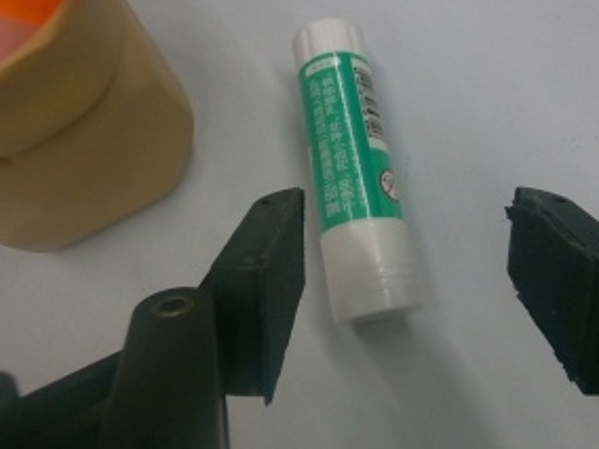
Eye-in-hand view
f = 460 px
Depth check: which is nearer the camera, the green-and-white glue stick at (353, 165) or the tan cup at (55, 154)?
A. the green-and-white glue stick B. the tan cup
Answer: B.
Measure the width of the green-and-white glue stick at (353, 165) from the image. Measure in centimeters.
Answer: 2.3 centimeters
